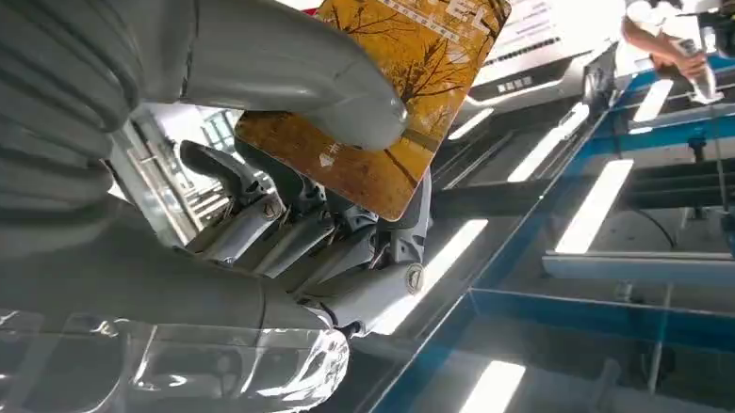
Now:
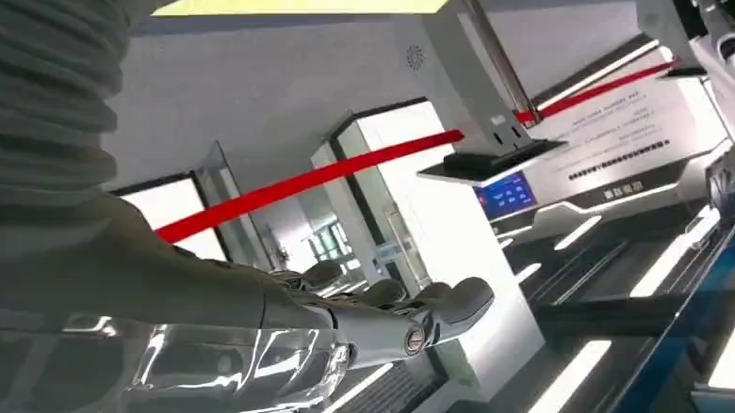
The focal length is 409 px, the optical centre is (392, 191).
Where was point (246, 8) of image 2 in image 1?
out of view
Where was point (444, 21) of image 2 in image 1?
out of view
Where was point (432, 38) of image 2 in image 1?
out of view
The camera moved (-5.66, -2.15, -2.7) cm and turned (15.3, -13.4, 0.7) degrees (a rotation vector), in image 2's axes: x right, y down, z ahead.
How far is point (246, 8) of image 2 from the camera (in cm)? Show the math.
In image 1: out of view, so can't triangulate
Depth by eye ≈ 42.4 cm
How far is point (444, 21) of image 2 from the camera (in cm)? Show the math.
In image 1: out of view, so can't triangulate
Depth by eye ≈ 149.7 cm
